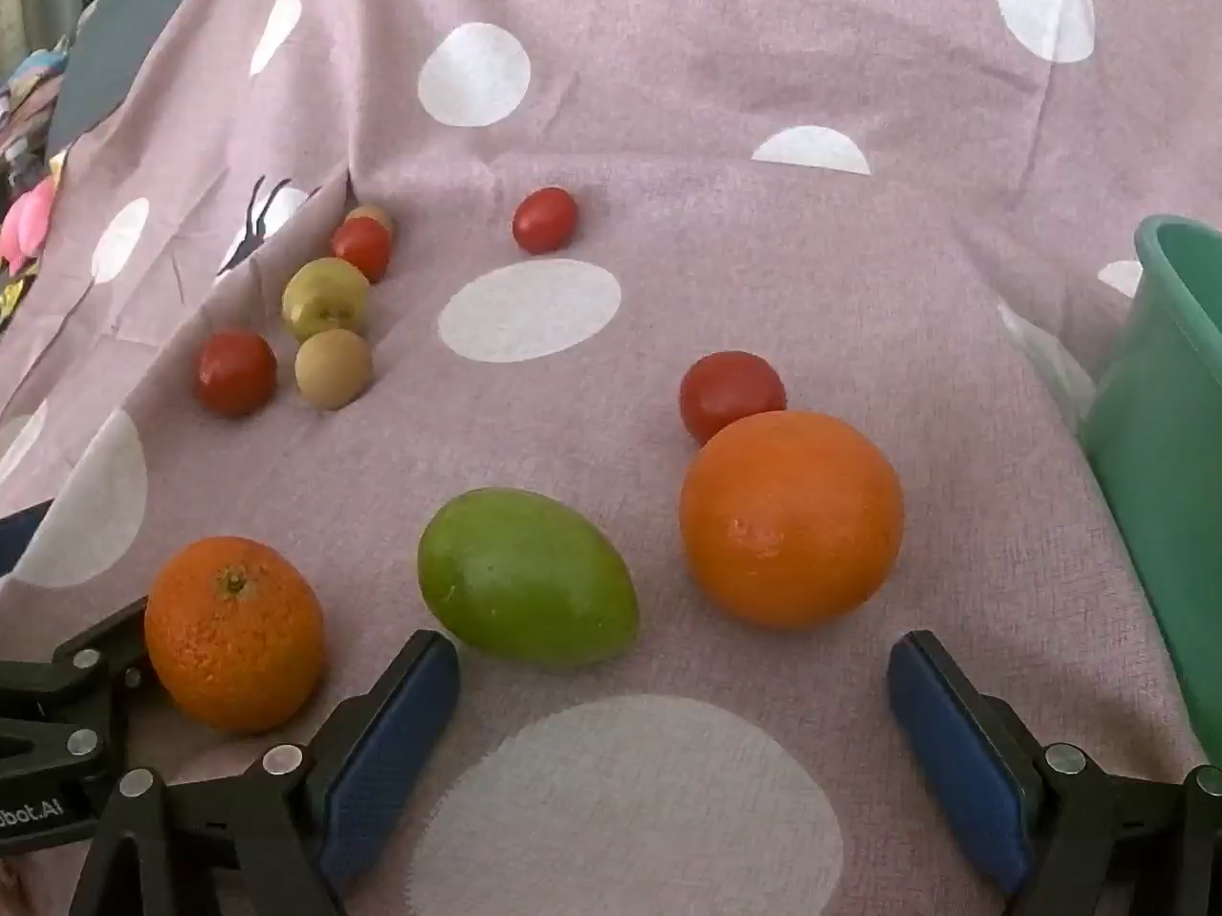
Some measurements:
I need the width of the green fruit seen at (518, 573). (Unit: cm) Answer in JSON.
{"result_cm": 3.1}
Quick one: depth of the red tomato seen at (726, 387) in cm? Answer in JSON.
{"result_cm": 14.9}
Give me the range from the camera to the pink polka-dot cloth seen at (863, 98). (Unit: cm) Answer in JSON.
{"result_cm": 25.8}
